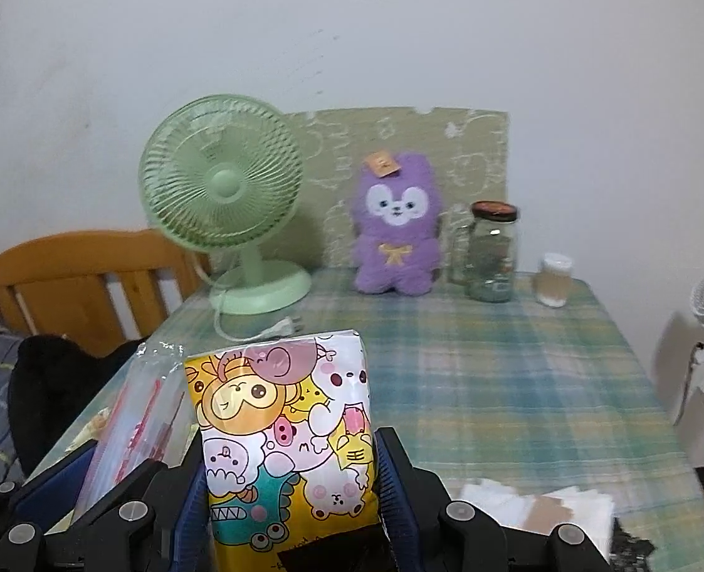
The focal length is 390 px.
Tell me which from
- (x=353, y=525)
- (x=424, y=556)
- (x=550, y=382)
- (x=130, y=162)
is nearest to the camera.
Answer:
(x=424, y=556)

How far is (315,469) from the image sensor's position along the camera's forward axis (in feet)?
0.297

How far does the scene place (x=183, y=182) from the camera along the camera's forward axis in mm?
440

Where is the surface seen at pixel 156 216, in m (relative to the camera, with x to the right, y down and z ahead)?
(-0.251, -0.098, 0.455)

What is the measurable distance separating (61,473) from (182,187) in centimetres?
41.4

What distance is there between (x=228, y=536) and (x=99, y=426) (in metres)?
0.225

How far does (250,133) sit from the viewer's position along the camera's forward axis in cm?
44.3

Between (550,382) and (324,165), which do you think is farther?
(324,165)

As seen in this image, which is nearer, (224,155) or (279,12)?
(224,155)

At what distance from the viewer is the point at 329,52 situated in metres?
0.548

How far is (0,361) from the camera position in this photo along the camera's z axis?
702 mm

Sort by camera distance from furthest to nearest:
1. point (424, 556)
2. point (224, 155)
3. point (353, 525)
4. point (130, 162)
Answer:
1. point (130, 162)
2. point (224, 155)
3. point (353, 525)
4. point (424, 556)

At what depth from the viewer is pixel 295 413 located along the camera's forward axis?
0.312 ft

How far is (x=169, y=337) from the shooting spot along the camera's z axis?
0.524 m

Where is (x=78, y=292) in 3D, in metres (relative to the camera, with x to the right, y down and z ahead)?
(-0.677, -0.005, 0.793)

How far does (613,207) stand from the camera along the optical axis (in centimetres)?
58.1

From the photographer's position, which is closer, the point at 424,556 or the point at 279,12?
the point at 424,556

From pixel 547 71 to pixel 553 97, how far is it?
1.76 inches

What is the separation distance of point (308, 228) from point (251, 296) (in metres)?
0.175

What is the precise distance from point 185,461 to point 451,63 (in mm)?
638

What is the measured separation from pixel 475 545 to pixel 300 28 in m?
0.676

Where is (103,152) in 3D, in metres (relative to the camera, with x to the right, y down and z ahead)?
(-0.497, -0.300, 0.649)

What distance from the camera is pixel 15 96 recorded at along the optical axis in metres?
0.588
